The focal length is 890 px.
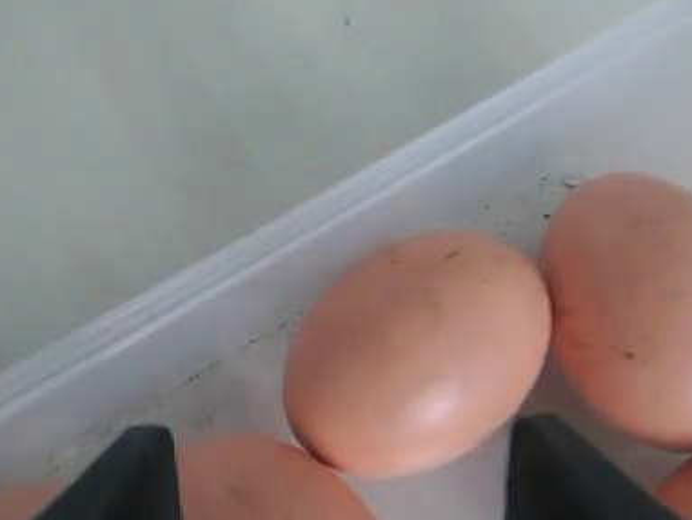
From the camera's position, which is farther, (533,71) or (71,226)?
(533,71)

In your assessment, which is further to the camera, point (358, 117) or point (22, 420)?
point (358, 117)

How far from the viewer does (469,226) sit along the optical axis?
0.219 m

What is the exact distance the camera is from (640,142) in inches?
9.24

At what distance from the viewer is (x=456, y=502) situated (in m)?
0.199

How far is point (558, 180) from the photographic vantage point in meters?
0.227

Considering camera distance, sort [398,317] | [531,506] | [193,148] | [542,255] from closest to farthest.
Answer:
[531,506] → [398,317] → [542,255] → [193,148]

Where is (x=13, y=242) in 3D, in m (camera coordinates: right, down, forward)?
(-0.074, -0.004, 0.198)

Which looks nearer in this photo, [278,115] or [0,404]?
[0,404]

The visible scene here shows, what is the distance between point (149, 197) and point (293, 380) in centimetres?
6.6

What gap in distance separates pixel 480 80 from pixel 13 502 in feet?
0.488

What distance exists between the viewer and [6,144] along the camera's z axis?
205 mm

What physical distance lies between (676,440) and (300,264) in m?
0.088

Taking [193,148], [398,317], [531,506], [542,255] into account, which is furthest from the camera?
[193,148]

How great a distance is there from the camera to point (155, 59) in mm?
218

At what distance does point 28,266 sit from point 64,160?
2.6cm

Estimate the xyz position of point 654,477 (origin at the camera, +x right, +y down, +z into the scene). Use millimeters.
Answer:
(70, 49, 206)

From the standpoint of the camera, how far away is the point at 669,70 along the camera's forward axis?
244mm

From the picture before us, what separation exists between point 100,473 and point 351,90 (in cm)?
14.3

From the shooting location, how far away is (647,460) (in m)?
0.207

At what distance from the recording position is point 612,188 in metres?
0.185

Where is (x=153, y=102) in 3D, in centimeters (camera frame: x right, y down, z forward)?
(-4.6, -3.8, 21.4)
